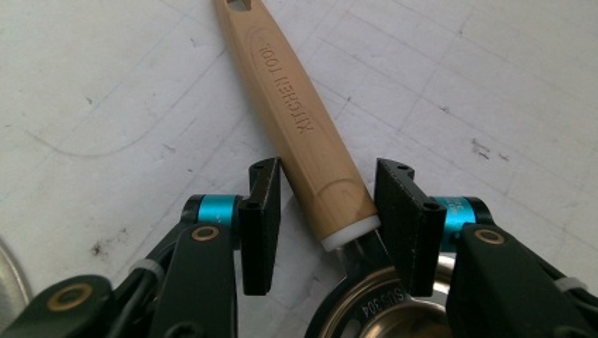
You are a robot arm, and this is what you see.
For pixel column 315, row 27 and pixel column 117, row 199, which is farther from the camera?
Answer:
Pixel column 315, row 27
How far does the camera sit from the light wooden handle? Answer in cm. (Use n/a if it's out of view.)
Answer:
10.2 cm
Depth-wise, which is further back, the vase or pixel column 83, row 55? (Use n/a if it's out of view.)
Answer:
n/a
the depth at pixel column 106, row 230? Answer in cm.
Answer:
10.5 cm
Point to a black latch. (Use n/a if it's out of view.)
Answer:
n/a
